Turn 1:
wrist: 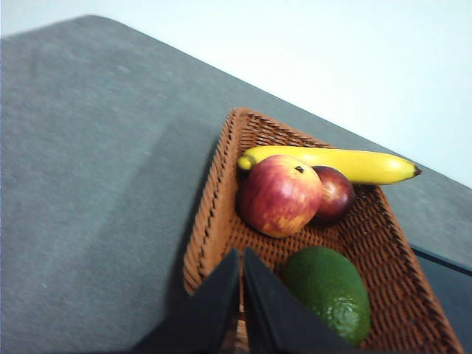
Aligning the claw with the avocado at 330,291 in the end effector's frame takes six centimetres right and eight centimetres down.
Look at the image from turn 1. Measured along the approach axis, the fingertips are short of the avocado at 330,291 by eight centimetres.
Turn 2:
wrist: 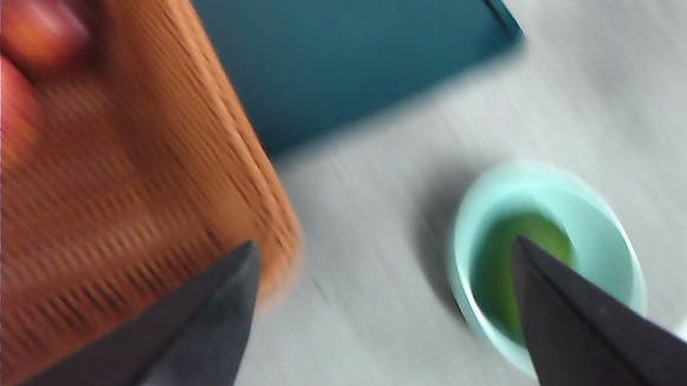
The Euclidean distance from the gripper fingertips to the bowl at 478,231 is twenty-three centimetres.
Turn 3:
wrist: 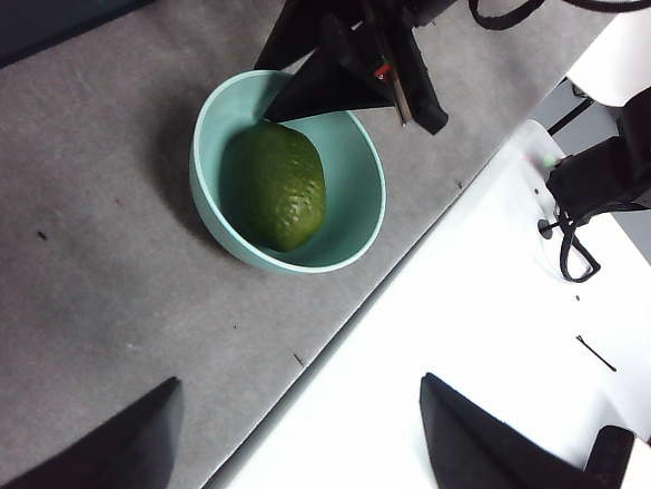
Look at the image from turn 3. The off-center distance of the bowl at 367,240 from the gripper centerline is four centimetres right.
